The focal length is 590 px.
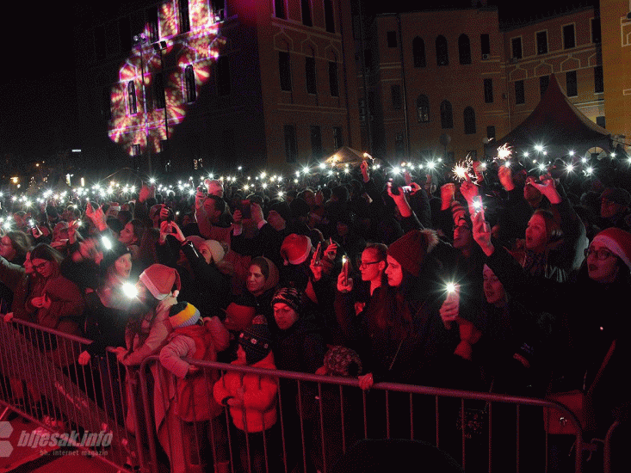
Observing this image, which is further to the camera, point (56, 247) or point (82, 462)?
point (56, 247)

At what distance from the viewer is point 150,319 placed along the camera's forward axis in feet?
14.4

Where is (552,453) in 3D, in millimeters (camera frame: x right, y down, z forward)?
(1327, 1218, 3355)

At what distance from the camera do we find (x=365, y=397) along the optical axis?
137 inches

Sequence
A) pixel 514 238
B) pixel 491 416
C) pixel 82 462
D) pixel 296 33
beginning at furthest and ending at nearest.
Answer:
pixel 296 33 > pixel 514 238 > pixel 82 462 > pixel 491 416

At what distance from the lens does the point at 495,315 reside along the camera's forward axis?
391 centimetres

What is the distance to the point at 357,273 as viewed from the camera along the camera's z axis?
5307 millimetres

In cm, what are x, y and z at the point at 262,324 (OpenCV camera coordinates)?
(-37, 61, 410)

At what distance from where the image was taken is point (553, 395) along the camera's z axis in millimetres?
3333

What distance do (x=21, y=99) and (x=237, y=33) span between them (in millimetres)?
23478

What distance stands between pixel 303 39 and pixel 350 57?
458 centimetres

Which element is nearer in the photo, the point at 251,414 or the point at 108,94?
the point at 251,414

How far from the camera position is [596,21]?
4438 centimetres

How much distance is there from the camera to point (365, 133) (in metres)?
48.5

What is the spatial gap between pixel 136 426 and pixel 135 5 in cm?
3915

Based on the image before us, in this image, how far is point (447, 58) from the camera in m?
46.4

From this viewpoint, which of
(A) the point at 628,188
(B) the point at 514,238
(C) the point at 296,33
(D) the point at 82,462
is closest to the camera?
(D) the point at 82,462

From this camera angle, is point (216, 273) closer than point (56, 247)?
Yes

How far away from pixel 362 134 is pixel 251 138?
1660 cm

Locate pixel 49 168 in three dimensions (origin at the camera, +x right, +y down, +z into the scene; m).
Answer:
(-15.92, -4.10, 35.36)

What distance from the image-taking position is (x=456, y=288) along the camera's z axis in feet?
13.0

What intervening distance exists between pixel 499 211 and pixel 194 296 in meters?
3.97

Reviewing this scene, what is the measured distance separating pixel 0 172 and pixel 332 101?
21215 millimetres
